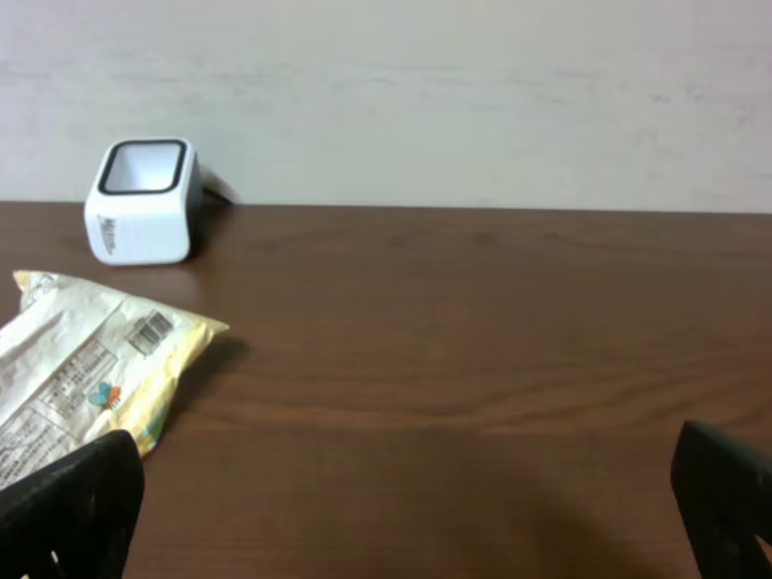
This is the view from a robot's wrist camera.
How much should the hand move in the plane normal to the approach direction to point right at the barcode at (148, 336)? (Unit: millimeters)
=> It's 140 mm to the left and 74 mm down in the gripper's frame.
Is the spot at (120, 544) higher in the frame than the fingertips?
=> No.
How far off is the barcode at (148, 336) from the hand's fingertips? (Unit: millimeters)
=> 239 mm away.
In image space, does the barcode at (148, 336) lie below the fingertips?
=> No.
